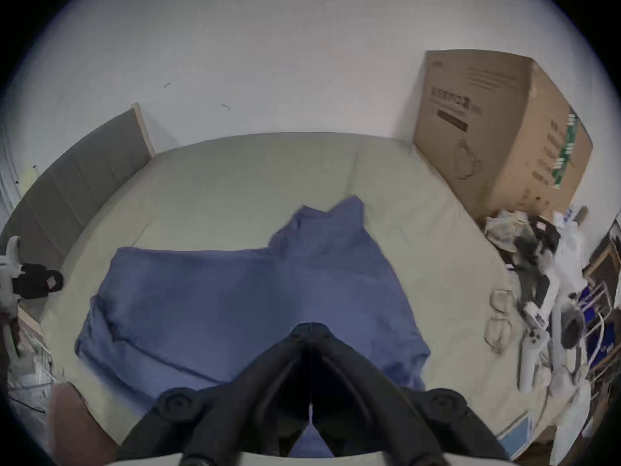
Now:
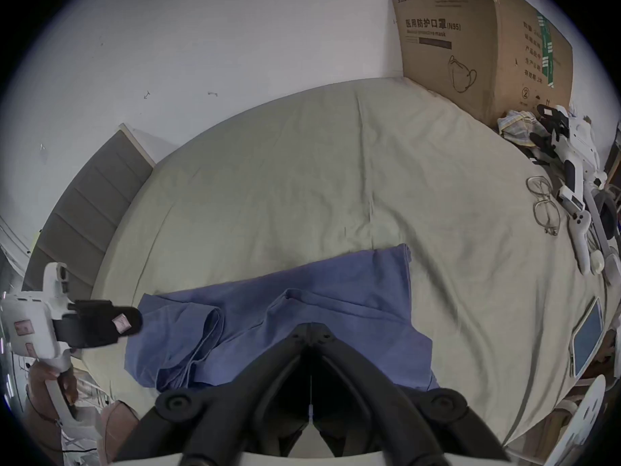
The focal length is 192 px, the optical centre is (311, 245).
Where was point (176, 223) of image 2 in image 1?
[152, 241]
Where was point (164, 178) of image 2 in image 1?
[156, 178]
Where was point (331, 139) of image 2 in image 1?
[313, 205]
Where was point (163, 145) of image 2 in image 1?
[167, 139]
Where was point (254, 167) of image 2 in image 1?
[234, 211]
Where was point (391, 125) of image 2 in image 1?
[377, 202]
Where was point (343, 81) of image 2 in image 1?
[353, 130]
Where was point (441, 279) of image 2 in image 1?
hidden
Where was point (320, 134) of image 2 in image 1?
[306, 194]
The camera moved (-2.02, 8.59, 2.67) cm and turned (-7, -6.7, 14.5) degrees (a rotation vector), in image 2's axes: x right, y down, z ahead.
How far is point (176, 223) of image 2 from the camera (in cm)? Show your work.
In image 1: (152, 241)
Lens distortion: too large to triangulate
Depth ≈ 38.0 cm
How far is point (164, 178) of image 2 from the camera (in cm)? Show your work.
In image 1: (156, 178)
Lens distortion: too large to triangulate
Depth ≈ 61.9 cm
